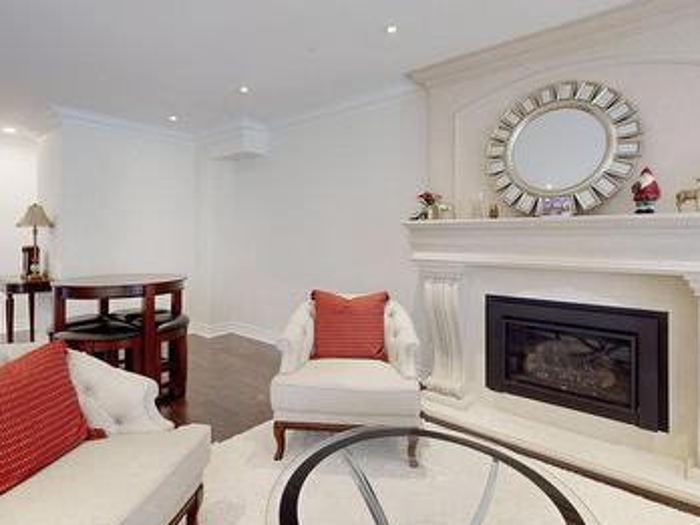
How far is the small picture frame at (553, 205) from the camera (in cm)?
258.7
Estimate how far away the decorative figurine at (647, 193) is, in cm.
226.4
